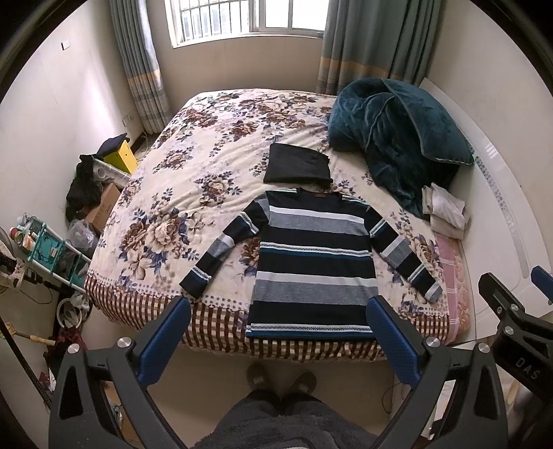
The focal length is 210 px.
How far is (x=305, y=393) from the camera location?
0.840 meters

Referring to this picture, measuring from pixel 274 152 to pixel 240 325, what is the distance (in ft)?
2.748

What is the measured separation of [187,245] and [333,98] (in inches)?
60.43

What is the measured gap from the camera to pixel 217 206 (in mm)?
898

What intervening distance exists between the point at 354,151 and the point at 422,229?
57.5 cm

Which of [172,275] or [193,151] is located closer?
[172,275]

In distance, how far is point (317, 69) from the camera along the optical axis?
1.452m

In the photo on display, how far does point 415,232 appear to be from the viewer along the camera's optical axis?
86.4 centimetres

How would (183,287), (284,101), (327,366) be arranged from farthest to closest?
(284,101) > (327,366) > (183,287)

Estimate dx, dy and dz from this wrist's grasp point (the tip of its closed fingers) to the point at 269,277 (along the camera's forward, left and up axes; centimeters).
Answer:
(60.2, 2.8, -11.4)

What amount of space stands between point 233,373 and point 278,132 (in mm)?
1413

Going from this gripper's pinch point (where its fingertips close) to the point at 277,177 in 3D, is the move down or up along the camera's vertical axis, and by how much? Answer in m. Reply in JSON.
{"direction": "up", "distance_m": 0.303}

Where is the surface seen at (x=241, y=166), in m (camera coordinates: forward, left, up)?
(1.029, 0.179, 0.348)

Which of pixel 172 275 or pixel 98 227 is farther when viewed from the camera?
pixel 98 227

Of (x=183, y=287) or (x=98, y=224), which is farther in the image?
(x=98, y=224)

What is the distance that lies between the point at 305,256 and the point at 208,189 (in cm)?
54.1

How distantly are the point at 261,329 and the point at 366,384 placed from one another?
0.833m

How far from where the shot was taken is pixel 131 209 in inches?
35.64

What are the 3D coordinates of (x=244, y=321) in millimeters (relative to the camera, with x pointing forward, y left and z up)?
(670, 111, -291)

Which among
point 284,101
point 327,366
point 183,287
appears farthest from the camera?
point 284,101

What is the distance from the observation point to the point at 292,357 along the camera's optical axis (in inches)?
25.29

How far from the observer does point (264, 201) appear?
89.4cm

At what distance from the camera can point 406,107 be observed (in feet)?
2.853

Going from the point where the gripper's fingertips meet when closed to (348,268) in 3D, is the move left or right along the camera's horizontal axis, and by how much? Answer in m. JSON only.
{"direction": "right", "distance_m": 0.266}

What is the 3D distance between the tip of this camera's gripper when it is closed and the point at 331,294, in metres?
0.629

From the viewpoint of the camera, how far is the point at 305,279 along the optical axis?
2.406ft

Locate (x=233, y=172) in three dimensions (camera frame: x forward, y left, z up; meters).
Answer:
(1.004, 0.216, 0.307)
